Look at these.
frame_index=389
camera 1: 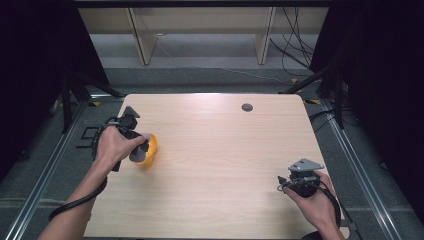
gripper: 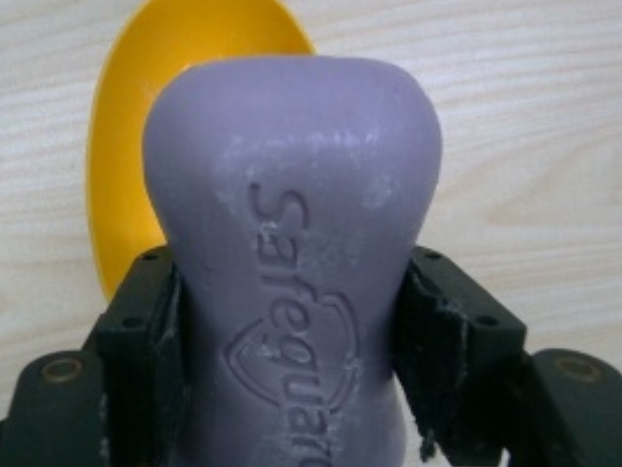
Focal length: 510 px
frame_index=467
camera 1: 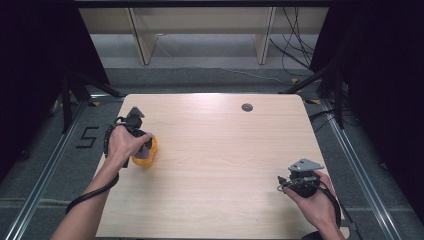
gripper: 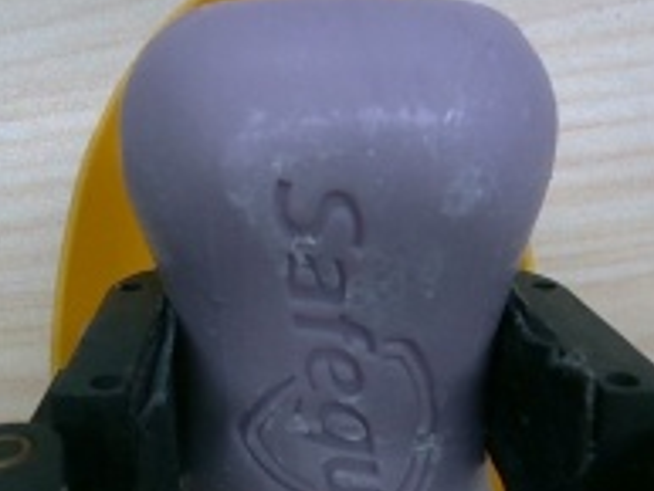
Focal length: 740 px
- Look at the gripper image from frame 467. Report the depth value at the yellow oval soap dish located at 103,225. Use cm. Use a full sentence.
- As far as I can tell, the yellow oval soap dish located at 103,225 is 11.6cm from the camera.
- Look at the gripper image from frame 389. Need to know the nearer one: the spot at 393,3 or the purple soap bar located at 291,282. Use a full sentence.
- Comparing the spot at 393,3 and the purple soap bar located at 291,282, the smaller distance from the camera belongs to the purple soap bar located at 291,282.
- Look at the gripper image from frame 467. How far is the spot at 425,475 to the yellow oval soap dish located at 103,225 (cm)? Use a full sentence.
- Measured in 3D, the distance from the spot at 425,475 to the yellow oval soap dish located at 103,225 is 6.4cm.
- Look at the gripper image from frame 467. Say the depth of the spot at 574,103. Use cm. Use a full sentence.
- Seen from the camera, the spot at 574,103 lies at a depth of 18.1cm.
